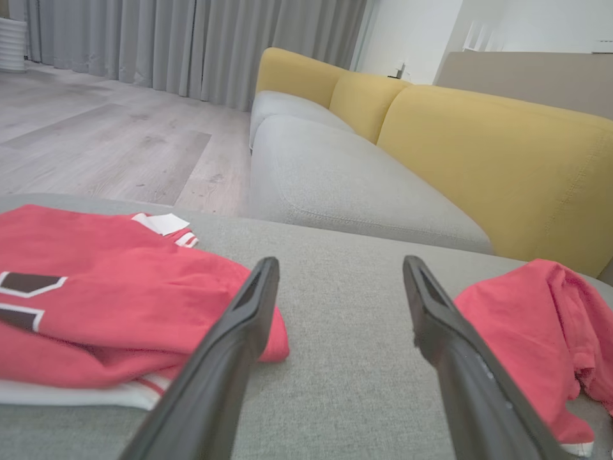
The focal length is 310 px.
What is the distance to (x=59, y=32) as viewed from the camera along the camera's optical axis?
298.6 cm

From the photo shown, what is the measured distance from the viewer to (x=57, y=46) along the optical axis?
302.7 cm

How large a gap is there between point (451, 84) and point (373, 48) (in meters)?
1.483

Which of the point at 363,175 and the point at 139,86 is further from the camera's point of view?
the point at 139,86

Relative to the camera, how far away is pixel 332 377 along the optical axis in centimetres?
21.6

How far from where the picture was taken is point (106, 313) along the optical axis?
7.23 inches

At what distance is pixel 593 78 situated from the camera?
0.876m

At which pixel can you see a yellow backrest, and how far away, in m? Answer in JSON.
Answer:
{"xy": [506, 159], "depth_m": 0.790}

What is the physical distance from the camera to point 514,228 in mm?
727

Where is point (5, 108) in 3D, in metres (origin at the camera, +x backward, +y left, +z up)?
(-1.730, 1.563, 0.633)

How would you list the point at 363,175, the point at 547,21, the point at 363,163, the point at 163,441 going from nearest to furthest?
the point at 163,441 → the point at 363,175 → the point at 363,163 → the point at 547,21

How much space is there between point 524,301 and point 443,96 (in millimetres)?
1149

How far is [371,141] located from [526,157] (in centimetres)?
103.1

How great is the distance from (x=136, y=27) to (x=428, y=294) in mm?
3883

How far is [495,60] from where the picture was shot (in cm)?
131.9

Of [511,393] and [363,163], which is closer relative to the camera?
[511,393]

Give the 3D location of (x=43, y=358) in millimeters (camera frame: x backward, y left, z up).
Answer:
(-164, 133, -65)

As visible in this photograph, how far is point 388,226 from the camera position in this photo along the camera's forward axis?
2.109 feet
